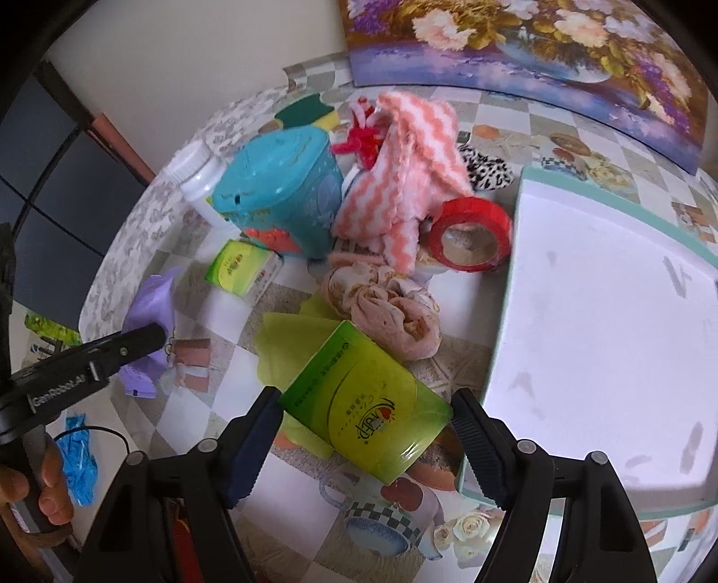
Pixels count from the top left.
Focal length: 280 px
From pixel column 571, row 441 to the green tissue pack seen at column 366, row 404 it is 5 inches.
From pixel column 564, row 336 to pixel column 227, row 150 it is 21 inches.
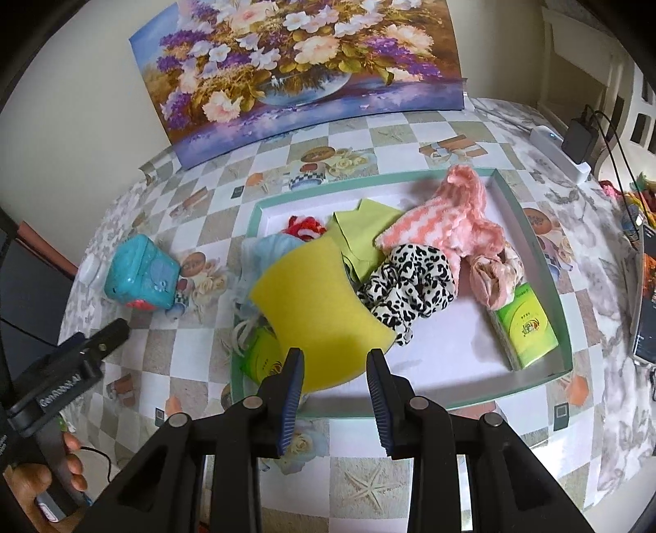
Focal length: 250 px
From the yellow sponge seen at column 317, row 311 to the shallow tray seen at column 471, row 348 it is 5 inches.
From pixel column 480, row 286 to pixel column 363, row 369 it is 4 inches.
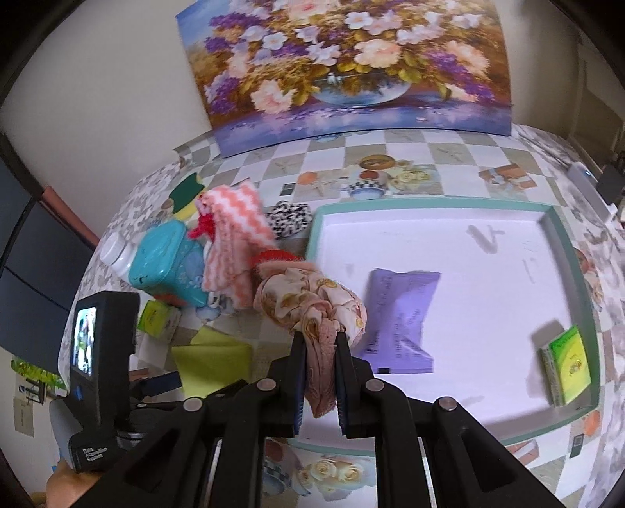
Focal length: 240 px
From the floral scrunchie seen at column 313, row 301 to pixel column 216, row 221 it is 6 inches.
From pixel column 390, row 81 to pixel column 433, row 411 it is 17 inches.
